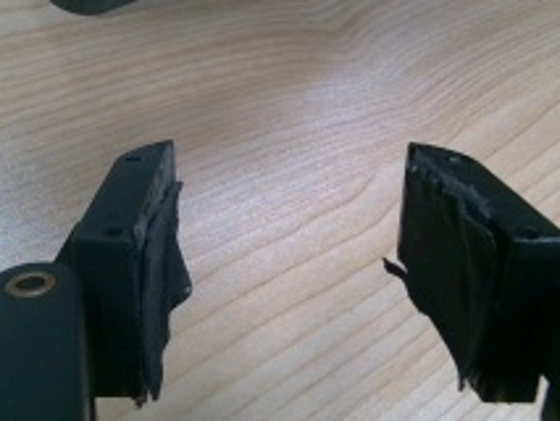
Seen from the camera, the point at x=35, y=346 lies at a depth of 6 cm.
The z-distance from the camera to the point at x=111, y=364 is 8 cm.
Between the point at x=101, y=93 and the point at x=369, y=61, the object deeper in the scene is the point at x=369, y=61.
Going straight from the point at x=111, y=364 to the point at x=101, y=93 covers 9 cm.
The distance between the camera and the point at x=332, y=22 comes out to 19 cm.
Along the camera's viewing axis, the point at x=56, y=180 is 14 cm out.
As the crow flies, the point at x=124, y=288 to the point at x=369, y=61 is 14 cm.
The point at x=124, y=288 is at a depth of 7 cm.
